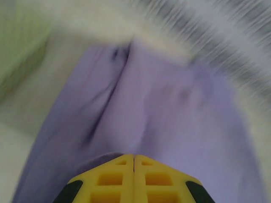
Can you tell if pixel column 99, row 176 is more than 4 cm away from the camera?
Yes
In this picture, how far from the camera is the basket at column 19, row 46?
Approx. 0.293 m
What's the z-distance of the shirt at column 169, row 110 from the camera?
Approx. 0.369 m
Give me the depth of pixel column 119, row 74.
Approx. 0.354 m
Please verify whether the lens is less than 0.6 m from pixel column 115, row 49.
Yes
